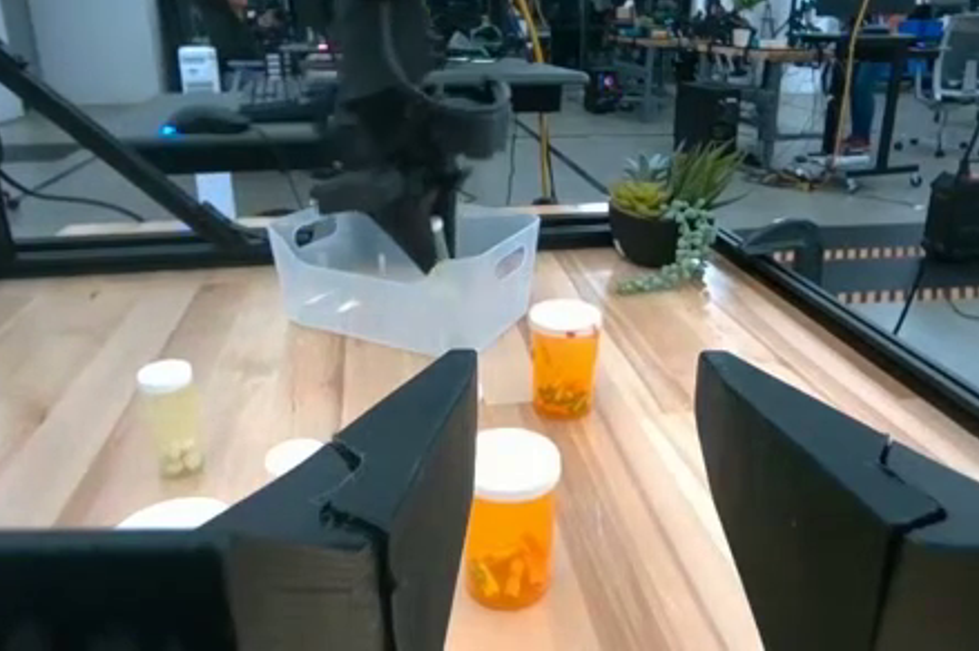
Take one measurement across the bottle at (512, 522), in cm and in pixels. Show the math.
Real size ~ 7.7 cm
Edge pixels: (503, 610), (522, 428)
Size in the image = sqrt((522 - 503)**2 + (610 - 428)**2) = 183 px
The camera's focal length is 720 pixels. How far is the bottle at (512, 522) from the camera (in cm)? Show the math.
Depth = focal length * real size / size in the image = 720 * 7.7 / 183 = 30.3 cm
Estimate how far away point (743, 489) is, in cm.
8.8
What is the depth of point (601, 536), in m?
0.358
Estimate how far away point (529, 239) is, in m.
0.576
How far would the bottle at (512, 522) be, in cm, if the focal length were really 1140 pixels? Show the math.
Depth = focal length * real size / size in the image = 1140 * 7.7 / 183 = 48.0 cm
